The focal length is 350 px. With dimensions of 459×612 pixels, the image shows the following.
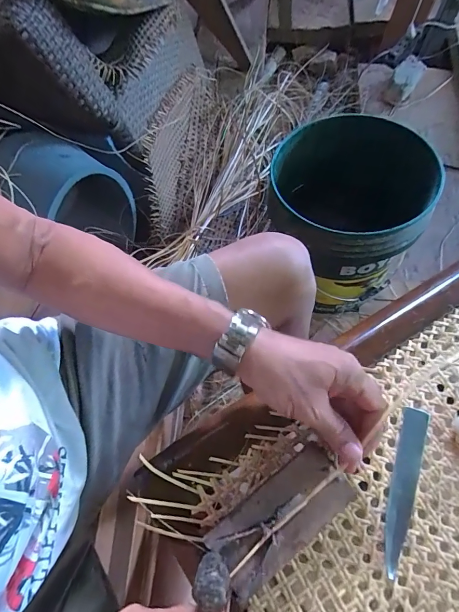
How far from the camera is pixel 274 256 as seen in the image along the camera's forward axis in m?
0.462

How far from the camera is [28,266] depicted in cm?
31.8

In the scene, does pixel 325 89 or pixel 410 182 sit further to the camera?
pixel 325 89

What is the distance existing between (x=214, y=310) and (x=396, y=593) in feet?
0.930

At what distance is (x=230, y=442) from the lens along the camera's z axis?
0.350m

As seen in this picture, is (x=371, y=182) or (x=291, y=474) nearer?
(x=291, y=474)

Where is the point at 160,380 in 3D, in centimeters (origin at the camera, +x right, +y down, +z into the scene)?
(-8.7, 9.4, 44.5)

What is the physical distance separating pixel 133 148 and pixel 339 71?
1.069 metres

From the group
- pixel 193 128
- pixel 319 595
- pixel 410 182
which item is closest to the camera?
pixel 319 595

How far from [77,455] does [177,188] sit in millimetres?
650

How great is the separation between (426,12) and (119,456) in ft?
4.757

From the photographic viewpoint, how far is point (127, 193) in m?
0.677

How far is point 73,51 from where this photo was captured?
518 millimetres

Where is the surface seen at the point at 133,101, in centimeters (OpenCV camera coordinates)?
(-18.6, -39.7, 68.5)

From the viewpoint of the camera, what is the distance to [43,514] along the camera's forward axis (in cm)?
31.7

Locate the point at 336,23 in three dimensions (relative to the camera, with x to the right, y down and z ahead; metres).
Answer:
(0.415, -1.097, 1.372)

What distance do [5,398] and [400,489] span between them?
1.199 ft

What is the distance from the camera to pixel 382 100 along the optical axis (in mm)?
1102

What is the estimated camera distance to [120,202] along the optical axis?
710 mm

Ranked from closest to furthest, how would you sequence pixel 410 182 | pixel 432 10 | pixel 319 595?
pixel 319 595
pixel 410 182
pixel 432 10

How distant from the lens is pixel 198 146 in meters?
0.892

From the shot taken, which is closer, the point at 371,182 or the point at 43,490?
the point at 43,490

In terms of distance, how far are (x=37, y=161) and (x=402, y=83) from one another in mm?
1037
